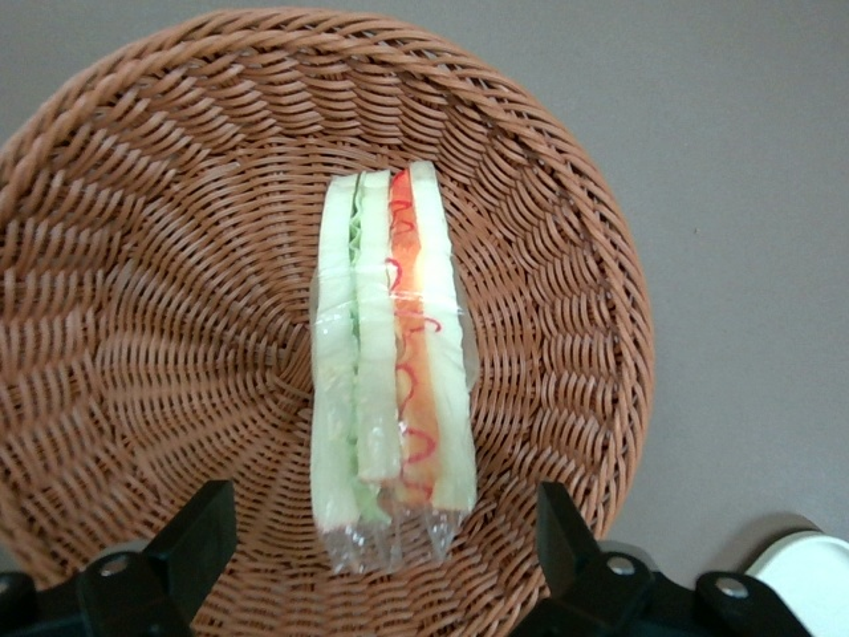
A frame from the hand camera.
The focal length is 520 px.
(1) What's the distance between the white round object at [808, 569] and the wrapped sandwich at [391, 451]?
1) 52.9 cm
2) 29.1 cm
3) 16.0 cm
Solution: 2
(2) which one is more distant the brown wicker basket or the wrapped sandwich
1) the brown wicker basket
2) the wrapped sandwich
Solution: 1
